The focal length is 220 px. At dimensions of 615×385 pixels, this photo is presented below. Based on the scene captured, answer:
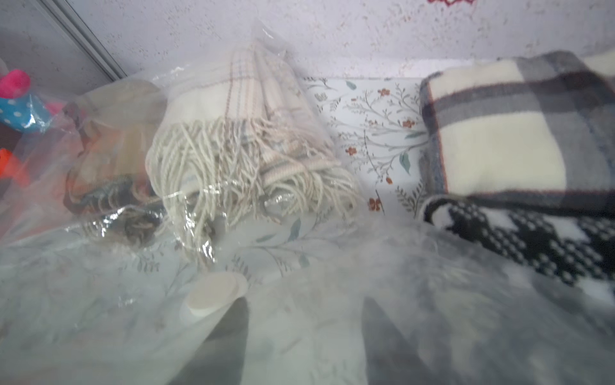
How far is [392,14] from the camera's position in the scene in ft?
1.084

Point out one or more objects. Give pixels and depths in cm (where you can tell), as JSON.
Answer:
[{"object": "cream fringed scarf", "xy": [239, 133], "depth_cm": 25.3}, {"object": "white valve cap", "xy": [212, 296]}]

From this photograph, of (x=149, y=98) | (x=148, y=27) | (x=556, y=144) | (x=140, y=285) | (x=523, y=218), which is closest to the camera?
(x=523, y=218)

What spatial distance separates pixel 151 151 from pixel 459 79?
0.385m

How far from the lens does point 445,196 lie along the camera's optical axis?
0.625 ft

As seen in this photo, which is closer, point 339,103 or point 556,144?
point 556,144

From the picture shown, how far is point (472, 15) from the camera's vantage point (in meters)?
0.308

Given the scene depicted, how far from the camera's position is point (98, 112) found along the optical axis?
31.4cm

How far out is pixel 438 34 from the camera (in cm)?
33.5

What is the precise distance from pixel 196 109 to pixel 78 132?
183 millimetres

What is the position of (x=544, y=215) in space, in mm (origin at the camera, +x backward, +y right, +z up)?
(-160, 179, -18)

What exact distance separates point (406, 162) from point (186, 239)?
0.282m

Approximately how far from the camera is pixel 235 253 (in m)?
0.249

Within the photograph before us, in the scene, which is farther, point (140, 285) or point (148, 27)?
point (148, 27)

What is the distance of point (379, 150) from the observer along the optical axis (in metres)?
0.293

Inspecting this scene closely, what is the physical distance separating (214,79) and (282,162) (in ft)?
0.549

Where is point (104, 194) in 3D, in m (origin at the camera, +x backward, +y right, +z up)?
(-0.253, -0.236, -0.006)

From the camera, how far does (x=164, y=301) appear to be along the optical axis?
0.237 meters
